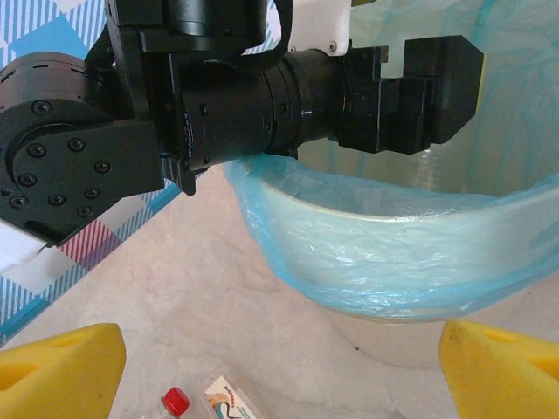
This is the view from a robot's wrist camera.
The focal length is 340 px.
**Question:** Looking at this photo, which direction (right or left) should the gripper shift to avoid the red-capped bottle at (176, 401)?
**Answer:** Right.

**Question:** In camera-relative terms, what left/right, up/down and forward/back movement carries the red-capped bottle at (176, 401) to the position of the bin at (393, 253)? Give it in cm.
**Answer:** 17.4 cm to the right, 19.8 cm up and 21.7 cm back.

